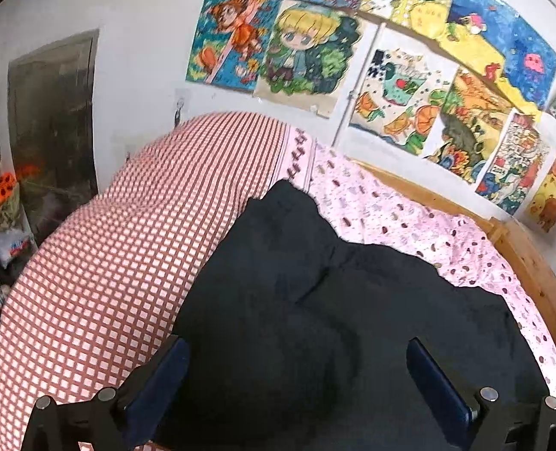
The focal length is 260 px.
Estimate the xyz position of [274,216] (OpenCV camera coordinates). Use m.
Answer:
(-0.003, -0.008, 0.248)

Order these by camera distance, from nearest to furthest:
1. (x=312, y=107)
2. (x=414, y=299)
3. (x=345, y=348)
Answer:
1. (x=345, y=348)
2. (x=414, y=299)
3. (x=312, y=107)

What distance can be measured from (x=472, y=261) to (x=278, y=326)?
1.920ft

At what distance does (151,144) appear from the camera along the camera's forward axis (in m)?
0.395

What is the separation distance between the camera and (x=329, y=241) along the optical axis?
0.268 m

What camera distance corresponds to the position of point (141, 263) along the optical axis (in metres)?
0.233

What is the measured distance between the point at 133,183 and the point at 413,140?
796 millimetres

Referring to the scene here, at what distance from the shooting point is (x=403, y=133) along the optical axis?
0.752 meters

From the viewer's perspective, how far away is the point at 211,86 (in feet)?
2.524

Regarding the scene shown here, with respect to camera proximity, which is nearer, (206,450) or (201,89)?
(206,450)

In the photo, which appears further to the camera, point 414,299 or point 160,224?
point 160,224

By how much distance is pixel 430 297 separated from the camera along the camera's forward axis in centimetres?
24.7

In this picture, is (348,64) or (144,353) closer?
(144,353)

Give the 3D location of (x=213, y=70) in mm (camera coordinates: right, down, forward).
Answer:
(-215, -507, 740)

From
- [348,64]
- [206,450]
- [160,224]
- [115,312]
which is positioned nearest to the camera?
[206,450]

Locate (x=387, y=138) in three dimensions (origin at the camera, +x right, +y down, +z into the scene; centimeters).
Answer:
(34.2, -29.0, 77.3)

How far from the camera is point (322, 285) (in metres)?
0.219

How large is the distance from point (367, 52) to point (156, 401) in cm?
86.5

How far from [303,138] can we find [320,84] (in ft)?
1.043

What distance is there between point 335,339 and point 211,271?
10.3cm

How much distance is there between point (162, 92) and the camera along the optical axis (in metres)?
0.803

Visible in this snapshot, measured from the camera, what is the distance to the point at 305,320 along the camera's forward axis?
18.4 centimetres

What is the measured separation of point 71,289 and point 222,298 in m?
0.153
